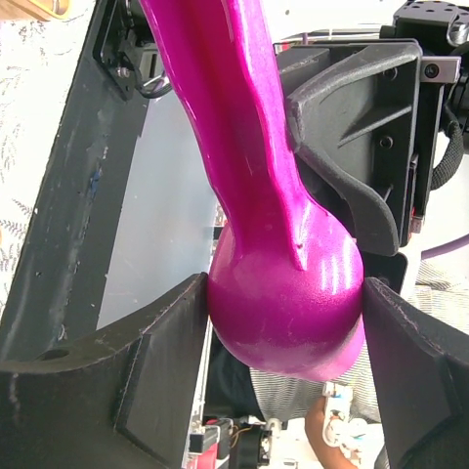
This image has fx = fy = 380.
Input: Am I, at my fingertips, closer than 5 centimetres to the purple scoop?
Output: Yes
